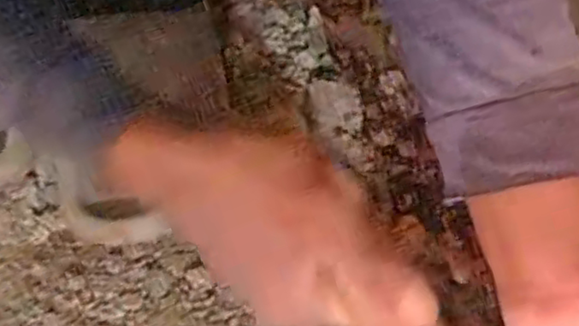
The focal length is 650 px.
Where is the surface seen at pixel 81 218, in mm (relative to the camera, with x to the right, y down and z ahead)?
(-137, 39, 441)

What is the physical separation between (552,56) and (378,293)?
123 millimetres

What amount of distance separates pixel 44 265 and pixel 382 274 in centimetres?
27.3

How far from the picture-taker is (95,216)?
1.437 feet

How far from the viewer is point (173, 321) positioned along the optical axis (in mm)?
431

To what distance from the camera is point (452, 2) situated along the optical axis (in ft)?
0.938

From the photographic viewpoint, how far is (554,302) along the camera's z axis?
25.6 cm

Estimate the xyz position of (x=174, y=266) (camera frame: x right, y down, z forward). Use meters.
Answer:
(-0.080, 0.073, 0.451)

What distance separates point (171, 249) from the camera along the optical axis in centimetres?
45.8

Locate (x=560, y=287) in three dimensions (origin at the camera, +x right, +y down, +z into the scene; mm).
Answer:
(110, 51, 255)

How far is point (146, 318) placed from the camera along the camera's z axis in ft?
1.417

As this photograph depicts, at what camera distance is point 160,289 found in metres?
0.443

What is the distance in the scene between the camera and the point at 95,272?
0.448m

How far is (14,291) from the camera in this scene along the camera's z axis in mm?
437
